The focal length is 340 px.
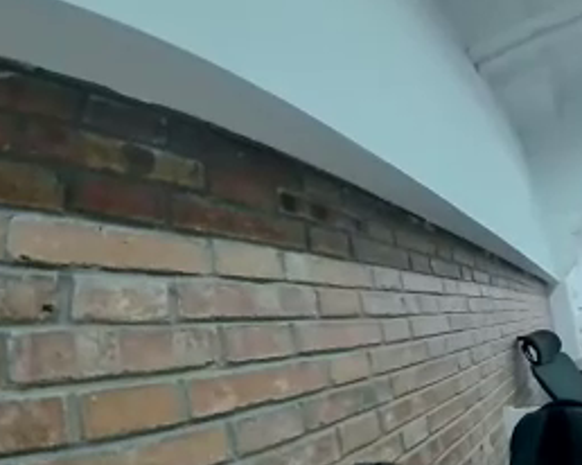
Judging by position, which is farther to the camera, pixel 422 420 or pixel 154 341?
pixel 422 420

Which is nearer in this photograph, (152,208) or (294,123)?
(152,208)

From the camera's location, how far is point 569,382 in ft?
3.608

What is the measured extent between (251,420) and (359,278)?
35.2 cm

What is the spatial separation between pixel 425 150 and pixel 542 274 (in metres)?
1.967

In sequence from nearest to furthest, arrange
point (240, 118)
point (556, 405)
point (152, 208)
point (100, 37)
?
1. point (100, 37)
2. point (152, 208)
3. point (240, 118)
4. point (556, 405)

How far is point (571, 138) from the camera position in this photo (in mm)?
2698

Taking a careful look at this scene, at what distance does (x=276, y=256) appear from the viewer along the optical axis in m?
0.532

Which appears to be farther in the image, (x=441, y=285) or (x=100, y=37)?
(x=441, y=285)

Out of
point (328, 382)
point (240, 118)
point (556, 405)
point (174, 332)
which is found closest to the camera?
point (174, 332)

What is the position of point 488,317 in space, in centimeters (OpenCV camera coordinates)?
(75.0, 30.6, 112.8)

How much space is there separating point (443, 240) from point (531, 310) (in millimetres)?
1362

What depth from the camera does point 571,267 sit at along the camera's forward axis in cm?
255.8

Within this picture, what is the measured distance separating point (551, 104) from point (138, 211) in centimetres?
364.9

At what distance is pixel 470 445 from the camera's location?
29.52 inches

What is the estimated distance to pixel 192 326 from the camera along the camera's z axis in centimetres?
40.2

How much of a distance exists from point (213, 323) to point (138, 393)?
0.406 feet

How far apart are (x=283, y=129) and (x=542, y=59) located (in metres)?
2.869

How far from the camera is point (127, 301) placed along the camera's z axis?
14.31 inches

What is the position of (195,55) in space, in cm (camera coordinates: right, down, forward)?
(-10.4, -18.7, 35.6)

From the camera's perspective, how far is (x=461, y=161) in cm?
95.2

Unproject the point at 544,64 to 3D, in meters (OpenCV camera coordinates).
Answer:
(1.941, -1.473, 2.231)

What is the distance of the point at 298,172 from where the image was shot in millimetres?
630
